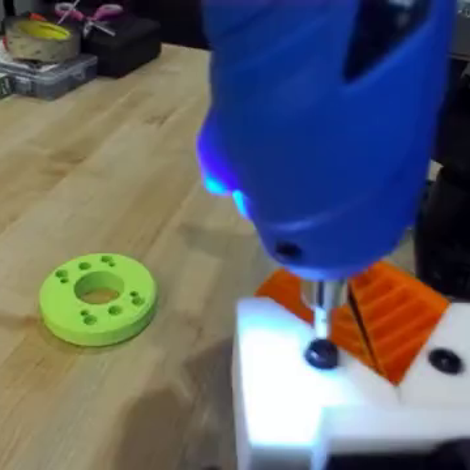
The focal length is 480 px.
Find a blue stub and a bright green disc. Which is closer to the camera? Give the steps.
Blue stub: pixel (328, 65), depth ~ 7.3 cm
Bright green disc: pixel (101, 320), depth ~ 34.2 cm
Comparison: 7.3 < 34.2
Answer: blue stub
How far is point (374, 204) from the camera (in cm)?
8.8
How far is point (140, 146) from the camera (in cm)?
60.2
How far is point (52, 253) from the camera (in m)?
0.425
